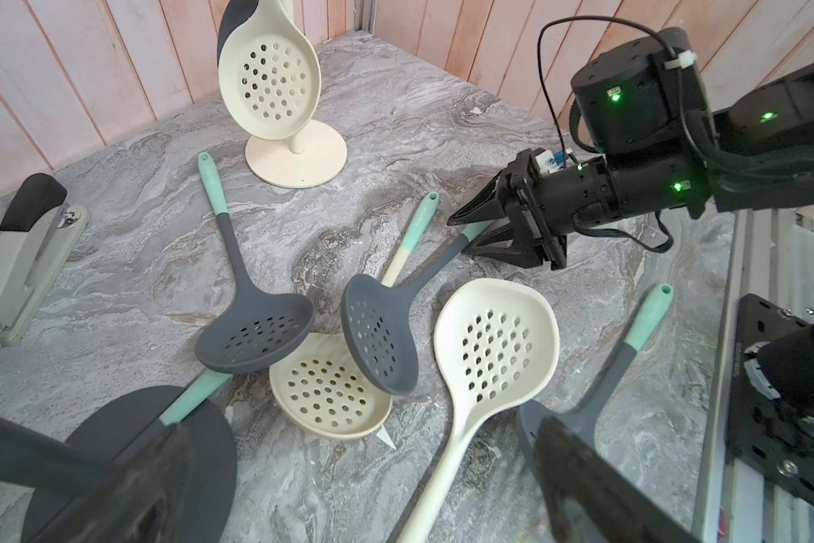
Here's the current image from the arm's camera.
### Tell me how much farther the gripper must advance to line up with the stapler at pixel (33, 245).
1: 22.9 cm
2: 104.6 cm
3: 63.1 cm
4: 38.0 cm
1

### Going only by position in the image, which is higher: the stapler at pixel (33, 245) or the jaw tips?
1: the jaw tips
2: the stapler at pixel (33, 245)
2

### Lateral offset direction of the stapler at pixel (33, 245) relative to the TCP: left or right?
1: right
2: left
2

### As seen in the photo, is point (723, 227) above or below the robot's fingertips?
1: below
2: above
2

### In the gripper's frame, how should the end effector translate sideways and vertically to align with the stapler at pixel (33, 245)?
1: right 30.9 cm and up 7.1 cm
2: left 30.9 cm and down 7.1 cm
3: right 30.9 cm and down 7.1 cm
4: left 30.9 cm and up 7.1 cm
2

